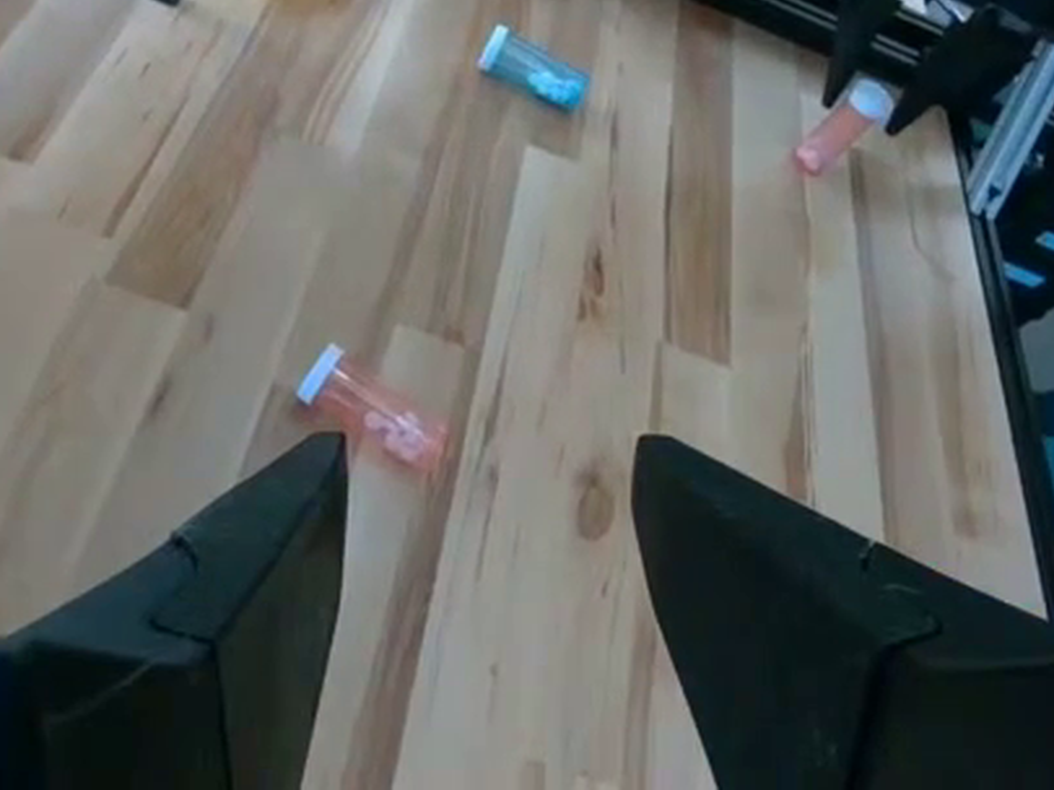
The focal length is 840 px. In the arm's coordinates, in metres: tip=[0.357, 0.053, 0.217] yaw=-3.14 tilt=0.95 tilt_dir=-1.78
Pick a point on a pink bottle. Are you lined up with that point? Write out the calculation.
Pink bottle: at (338, 388)
Going straight down, the gripper lands at: (277, 720)
Error right in the picture ≈ 0.012 m
Error up in the picture ≈ 0.128 m
Picture right, in the arm's axes = (cos(yaw), sin(yaw)) = (cos(-3.14), sin(-3.14)) = (-1.000, -0.002)
Picture up, in the arm's axes = (-sin(yaw), cos(yaw)) = (0.002, -1.000)
Move = error right × picture right + error up × picture up = 0.012 × (-1.000, -0.002) + 0.128 × (0.002, -1.000) = (-0.012, -0.128) m
Goal = tip + move = (0.357, 0.053) + (-0.012, -0.128) = (0.345, -0.075) m
Distance to move = √((-0.012)² + (-0.128)²) = 0.129 m
Lined up (within 0.02 m)? 0.129 ≥ 0.02, so no
